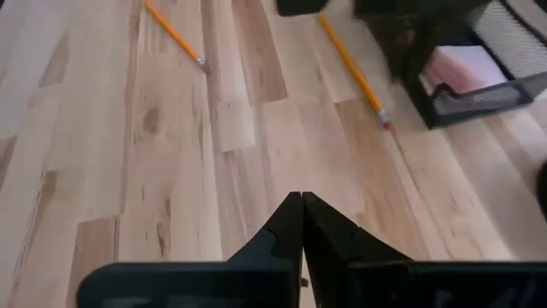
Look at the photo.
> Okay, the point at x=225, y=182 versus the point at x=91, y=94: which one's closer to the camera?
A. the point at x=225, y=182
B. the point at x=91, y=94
A. the point at x=225, y=182
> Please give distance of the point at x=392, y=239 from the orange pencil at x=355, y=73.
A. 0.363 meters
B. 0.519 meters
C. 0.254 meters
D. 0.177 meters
D. 0.177 meters
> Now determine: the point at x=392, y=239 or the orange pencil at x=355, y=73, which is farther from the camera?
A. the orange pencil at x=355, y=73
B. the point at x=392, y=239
A. the orange pencil at x=355, y=73
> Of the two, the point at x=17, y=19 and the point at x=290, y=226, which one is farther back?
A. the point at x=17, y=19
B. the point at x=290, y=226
A. the point at x=17, y=19
